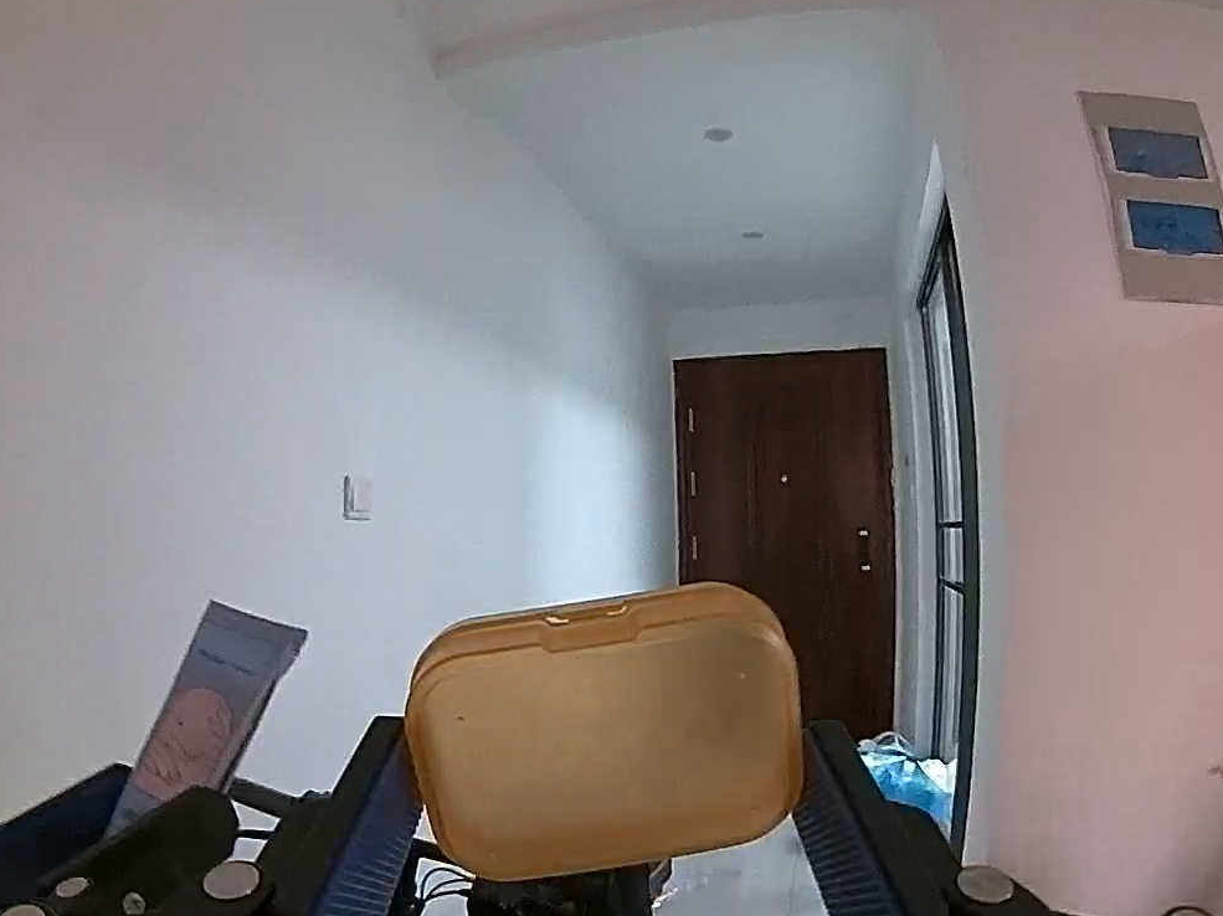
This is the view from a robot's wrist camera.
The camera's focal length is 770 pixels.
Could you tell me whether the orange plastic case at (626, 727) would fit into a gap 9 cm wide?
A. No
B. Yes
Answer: B
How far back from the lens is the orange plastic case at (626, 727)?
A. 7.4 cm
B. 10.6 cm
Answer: B
